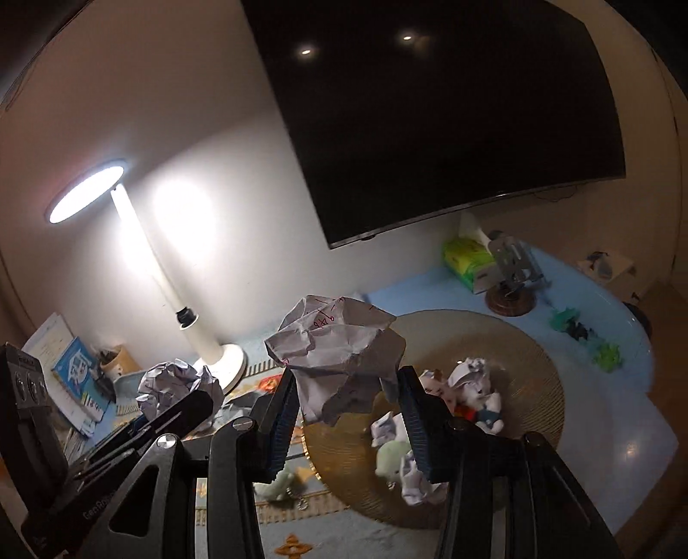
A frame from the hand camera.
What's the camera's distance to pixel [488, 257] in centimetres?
42.8 centimeters
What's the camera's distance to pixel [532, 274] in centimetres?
34.9 centimeters
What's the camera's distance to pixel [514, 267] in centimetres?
35.7 centimeters
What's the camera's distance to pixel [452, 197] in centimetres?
37.7 centimeters
